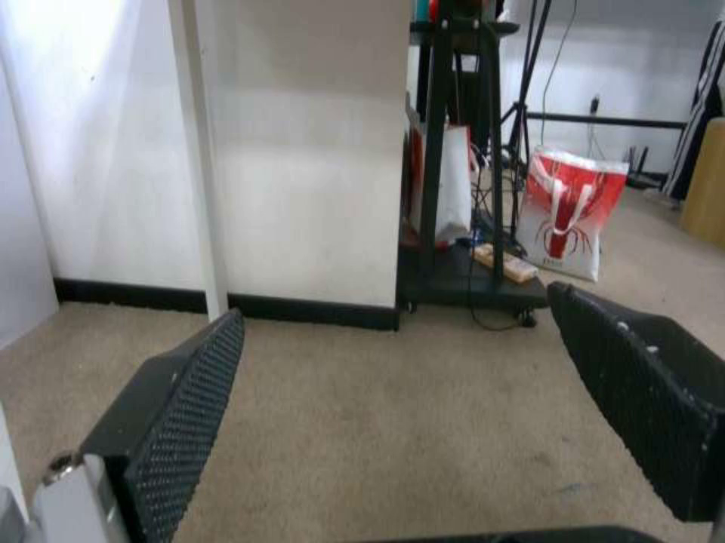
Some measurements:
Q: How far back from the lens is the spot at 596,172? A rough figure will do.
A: Roughly 119 centimetres from the viewpoint.
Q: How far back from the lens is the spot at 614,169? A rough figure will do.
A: Roughly 116 centimetres from the viewpoint.
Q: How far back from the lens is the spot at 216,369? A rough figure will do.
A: Roughly 10 centimetres from the viewpoint.
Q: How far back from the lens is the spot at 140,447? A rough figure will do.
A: Roughly 7 centimetres from the viewpoint.
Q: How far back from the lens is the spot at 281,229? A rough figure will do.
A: Roughly 89 centimetres from the viewpoint.
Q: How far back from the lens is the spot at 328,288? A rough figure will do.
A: Roughly 93 centimetres from the viewpoint.
